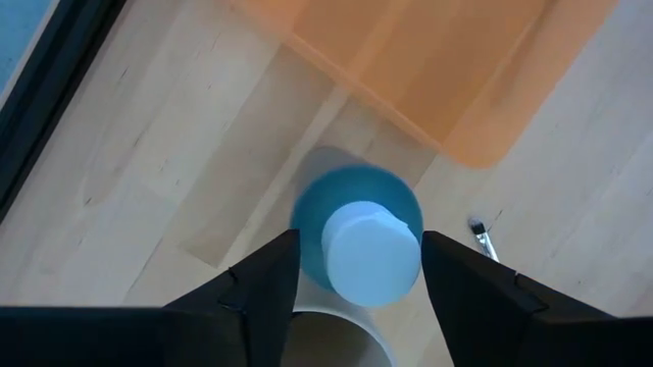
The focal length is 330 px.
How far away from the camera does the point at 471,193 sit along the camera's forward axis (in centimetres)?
26.2

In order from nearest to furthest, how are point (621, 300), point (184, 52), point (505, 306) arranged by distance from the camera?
1. point (505, 306)
2. point (184, 52)
3. point (621, 300)

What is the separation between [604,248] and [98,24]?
422 mm

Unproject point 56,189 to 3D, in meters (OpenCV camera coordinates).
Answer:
(-0.195, 0.002, 0.234)

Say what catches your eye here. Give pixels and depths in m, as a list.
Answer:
- white cap [359,241]: 0.089 m
- translucent orange tray [429,71]: 0.242 m

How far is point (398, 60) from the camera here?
23.9 cm

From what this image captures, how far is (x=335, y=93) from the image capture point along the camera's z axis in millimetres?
239

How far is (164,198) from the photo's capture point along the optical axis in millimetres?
242

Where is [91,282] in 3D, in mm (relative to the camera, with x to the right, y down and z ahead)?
(-181, 73, 248)

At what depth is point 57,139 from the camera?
0.228 metres

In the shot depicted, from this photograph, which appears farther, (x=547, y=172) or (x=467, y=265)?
(x=547, y=172)

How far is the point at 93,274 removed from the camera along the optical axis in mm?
247

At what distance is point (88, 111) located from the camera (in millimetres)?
226

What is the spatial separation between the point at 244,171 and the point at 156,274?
0.345 feet

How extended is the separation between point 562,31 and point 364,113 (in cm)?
16.2

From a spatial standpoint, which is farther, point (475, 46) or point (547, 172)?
point (547, 172)

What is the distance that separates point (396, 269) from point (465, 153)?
192 millimetres

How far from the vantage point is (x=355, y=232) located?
8.9 centimetres
